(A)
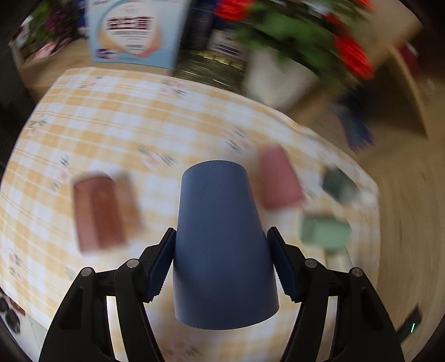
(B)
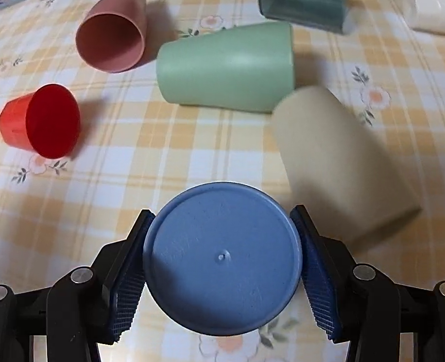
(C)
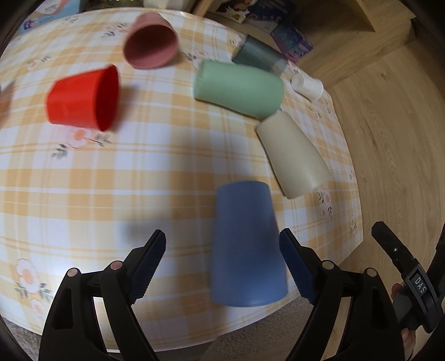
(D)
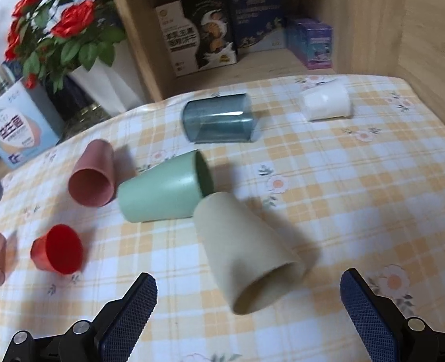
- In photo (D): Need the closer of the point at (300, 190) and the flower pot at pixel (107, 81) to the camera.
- The point at (300, 190).
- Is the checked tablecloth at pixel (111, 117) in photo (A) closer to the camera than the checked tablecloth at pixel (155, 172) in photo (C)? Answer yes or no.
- No.
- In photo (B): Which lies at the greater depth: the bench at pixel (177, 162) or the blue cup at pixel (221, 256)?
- The bench.
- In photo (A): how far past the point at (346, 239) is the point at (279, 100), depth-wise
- 89 mm.
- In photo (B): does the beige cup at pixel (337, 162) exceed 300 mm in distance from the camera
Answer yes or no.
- No.
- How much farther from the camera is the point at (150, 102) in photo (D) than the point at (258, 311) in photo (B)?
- 444 mm.
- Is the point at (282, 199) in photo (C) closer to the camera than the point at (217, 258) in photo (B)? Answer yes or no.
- No.
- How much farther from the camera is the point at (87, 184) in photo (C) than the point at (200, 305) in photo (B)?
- 37 mm.
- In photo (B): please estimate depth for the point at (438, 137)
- 218 mm.
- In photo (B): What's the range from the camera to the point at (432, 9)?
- 237 mm.
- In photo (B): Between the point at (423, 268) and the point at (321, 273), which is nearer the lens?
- The point at (321, 273).
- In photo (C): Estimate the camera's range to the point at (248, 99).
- 190 mm.
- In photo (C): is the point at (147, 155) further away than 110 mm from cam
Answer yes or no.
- Yes.
